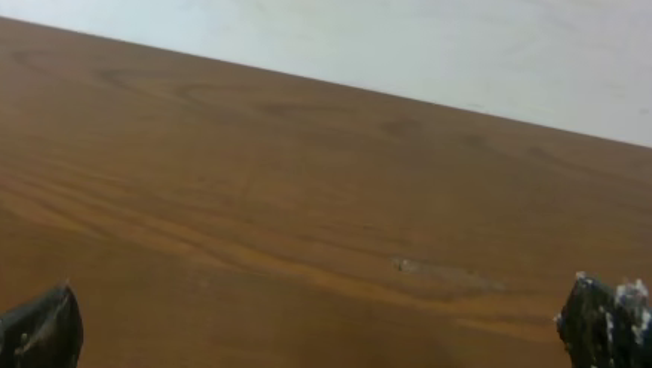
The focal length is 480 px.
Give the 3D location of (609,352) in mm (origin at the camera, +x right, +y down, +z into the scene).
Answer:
(45, 26, 79)

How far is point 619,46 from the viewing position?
1.772 ft

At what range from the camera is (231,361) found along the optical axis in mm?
276

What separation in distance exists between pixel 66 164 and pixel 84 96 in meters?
0.13

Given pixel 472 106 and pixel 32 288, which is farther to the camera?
pixel 472 106

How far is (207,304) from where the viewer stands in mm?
305

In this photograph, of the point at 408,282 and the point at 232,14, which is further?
the point at 232,14

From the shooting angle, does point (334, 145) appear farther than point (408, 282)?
Yes

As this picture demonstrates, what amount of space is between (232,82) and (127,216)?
0.865ft

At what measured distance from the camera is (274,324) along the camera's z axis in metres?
0.30

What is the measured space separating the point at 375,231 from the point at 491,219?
0.11m

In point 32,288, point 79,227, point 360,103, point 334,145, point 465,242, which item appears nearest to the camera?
point 32,288

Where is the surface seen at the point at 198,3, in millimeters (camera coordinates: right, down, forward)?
(-158, -224, 583)

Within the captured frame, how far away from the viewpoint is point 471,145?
535 mm

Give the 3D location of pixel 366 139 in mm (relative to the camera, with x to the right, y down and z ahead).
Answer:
(43, -47, 509)

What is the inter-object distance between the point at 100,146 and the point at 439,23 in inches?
15.36

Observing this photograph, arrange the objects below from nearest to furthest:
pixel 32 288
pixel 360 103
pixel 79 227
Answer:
pixel 32 288 < pixel 79 227 < pixel 360 103

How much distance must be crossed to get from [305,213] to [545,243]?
0.20 metres

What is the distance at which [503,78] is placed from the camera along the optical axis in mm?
578

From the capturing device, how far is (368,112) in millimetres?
563

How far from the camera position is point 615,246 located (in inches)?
16.69

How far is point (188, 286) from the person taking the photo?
31.4 centimetres

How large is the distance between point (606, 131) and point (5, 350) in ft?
2.16
